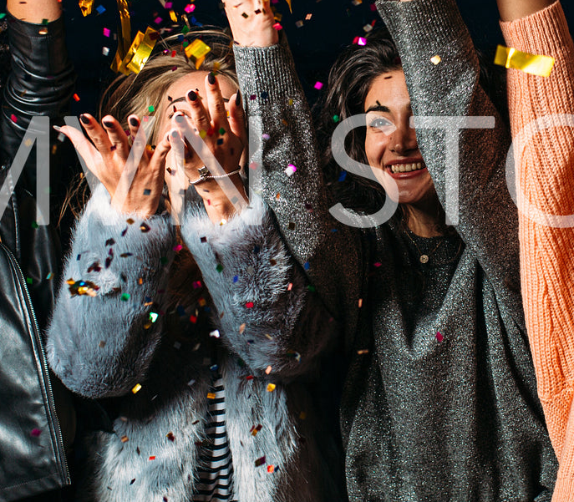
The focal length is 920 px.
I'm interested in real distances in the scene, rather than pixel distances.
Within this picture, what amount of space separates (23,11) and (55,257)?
0.41m

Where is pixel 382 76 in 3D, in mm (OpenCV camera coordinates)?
(153, -281, 1452)

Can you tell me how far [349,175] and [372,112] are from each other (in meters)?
0.11

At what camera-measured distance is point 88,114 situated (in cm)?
137

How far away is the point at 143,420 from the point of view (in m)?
1.43

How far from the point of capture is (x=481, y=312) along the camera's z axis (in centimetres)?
138

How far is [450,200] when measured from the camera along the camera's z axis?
1224 mm

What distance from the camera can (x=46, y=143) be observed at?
154 centimetres

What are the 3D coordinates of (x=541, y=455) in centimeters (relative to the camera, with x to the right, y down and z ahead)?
(38, 31, 139)

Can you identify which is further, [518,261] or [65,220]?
[65,220]

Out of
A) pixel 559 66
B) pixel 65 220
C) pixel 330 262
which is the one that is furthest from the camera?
pixel 65 220

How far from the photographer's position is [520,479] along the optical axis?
1368mm

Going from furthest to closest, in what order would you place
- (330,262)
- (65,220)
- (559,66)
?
(65,220) → (330,262) → (559,66)

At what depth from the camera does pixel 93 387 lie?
4.40ft

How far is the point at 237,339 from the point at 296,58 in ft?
2.23

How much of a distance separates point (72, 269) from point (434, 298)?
543 millimetres

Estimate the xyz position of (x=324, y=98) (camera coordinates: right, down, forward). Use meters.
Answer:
(0.06, -0.26, 1.54)

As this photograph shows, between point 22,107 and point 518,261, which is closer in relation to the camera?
point 518,261

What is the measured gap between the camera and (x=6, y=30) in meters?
1.76

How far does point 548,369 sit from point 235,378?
0.48 meters

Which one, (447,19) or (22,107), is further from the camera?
(22,107)

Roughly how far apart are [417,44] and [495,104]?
281 millimetres

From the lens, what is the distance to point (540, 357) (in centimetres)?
121
